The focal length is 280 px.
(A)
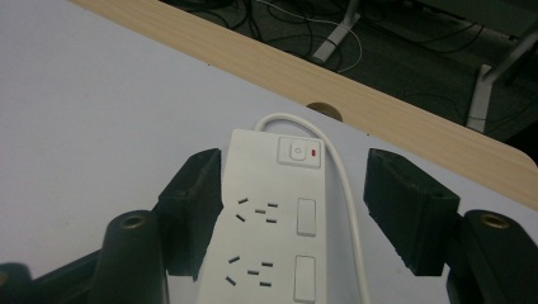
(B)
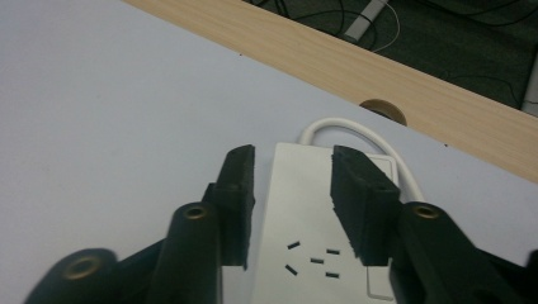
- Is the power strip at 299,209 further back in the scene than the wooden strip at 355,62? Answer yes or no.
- no
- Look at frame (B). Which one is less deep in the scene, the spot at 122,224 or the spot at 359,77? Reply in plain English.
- The nearer one is the spot at 122,224.
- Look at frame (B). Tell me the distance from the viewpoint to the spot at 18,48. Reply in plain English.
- It's 27.2 centimetres away.
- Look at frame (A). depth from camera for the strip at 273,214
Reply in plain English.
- Its depth is about 21.1 centimetres.
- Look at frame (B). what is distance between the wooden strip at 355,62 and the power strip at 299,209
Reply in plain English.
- 20.2 centimetres or so.
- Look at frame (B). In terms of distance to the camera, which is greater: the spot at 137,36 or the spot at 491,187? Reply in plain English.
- the spot at 137,36
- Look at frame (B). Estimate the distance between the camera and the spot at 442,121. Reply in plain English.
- 26.6 centimetres, roughly.
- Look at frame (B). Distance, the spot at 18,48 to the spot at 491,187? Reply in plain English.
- Around 44.3 centimetres, point to point.
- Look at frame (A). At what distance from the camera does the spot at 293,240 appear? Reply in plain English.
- About 20.1 centimetres from the camera.
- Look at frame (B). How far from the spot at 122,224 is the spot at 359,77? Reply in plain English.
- 25.9 centimetres or so.
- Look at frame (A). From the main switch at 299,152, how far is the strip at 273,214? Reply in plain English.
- It's about 6.1 centimetres.
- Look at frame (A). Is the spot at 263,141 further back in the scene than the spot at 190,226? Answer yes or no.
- yes
